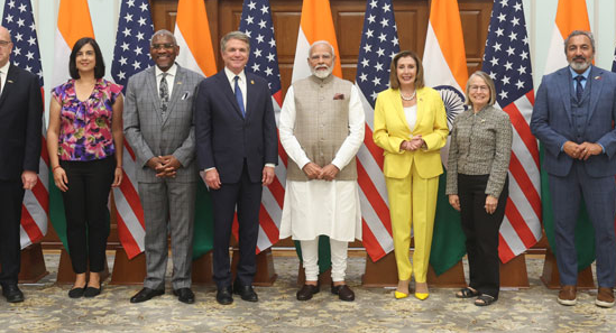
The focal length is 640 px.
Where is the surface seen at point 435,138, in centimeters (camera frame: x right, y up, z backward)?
(79, 17, -397)

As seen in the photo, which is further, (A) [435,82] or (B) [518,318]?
(A) [435,82]

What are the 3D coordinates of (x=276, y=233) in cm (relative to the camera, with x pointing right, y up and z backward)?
(-22, -46, -442)

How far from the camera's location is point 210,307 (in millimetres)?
3873

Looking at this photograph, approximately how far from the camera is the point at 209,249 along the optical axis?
4367 millimetres

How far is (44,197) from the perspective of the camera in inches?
175

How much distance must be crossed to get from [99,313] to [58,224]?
96 cm

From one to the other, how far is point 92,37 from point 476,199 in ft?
9.19

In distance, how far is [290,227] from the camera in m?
4.11

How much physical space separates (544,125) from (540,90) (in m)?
0.23

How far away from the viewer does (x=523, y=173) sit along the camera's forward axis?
430cm

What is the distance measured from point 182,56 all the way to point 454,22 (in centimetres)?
190

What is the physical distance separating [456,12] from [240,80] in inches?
63.1

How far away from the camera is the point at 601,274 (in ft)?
13.2

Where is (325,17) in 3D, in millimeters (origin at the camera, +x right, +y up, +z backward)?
(125, 1043, -4430)

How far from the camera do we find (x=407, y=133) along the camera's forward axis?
401cm

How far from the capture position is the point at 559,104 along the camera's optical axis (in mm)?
3981

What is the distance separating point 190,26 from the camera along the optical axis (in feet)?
14.4

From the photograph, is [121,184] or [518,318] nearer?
[518,318]

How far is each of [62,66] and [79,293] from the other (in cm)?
156
